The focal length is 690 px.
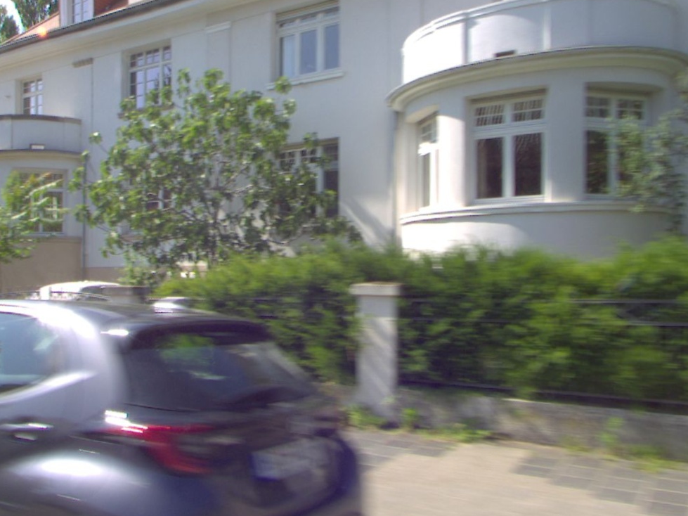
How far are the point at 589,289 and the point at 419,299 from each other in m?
1.57

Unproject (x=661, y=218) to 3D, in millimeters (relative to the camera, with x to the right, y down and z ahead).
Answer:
(4982, -599, 11834)

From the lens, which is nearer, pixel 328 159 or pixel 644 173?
pixel 644 173

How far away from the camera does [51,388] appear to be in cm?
450

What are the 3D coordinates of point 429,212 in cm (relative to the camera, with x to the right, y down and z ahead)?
(159, -83, 1357)

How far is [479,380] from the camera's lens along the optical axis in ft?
22.4

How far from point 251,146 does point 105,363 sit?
11.8 m

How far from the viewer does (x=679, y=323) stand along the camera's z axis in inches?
241

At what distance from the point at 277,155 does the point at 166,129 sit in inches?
93.3

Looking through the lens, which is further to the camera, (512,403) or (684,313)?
(512,403)

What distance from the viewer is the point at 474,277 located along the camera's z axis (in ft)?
22.9

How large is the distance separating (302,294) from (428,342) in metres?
1.50

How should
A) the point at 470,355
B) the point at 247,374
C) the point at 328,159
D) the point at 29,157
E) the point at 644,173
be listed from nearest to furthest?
1. the point at 247,374
2. the point at 470,355
3. the point at 644,173
4. the point at 328,159
5. the point at 29,157

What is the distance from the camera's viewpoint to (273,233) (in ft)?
51.9

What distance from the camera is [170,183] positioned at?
13.8 metres

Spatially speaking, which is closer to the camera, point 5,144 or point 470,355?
point 470,355

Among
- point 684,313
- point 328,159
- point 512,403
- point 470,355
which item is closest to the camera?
point 684,313

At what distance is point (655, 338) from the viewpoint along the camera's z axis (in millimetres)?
6205

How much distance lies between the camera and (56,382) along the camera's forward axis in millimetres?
4519

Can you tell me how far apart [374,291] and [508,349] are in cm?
137

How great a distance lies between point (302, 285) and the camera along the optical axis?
7661 millimetres

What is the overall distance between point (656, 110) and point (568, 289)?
7004mm

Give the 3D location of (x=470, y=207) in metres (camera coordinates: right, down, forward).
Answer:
(2.13, -0.83, 12.38)
